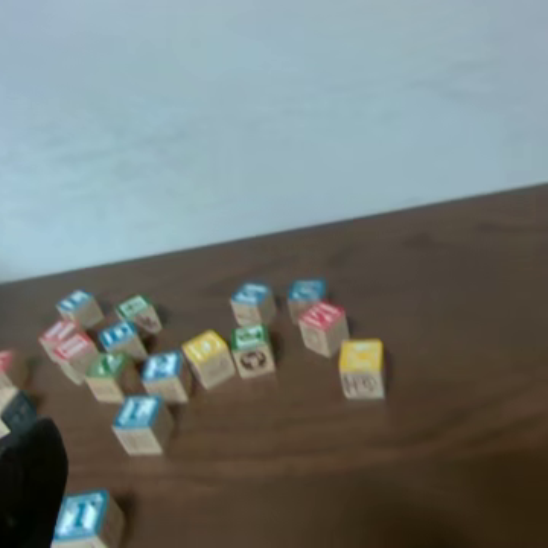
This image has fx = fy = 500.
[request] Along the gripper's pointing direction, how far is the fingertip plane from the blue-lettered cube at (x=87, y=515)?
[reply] about 136 millimetres
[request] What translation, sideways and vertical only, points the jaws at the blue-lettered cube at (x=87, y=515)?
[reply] left: 130 millimetres / down: 187 millimetres
